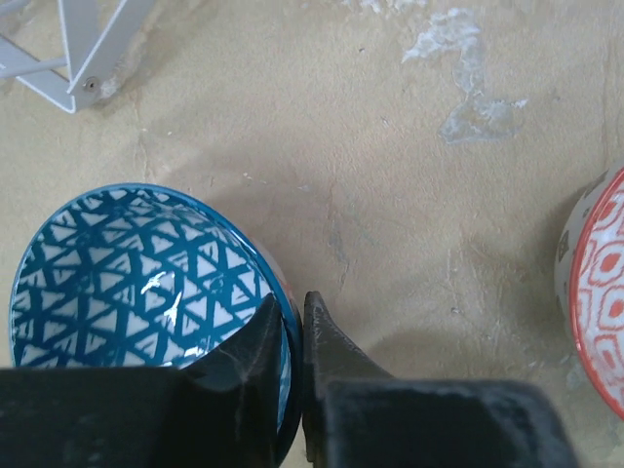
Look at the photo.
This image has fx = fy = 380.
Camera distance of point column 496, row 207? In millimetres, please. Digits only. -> 166
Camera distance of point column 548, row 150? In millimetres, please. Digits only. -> 161
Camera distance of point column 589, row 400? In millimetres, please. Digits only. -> 174
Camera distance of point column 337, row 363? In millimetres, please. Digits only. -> 80
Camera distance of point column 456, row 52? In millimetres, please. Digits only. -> 160
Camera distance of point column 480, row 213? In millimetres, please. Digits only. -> 167
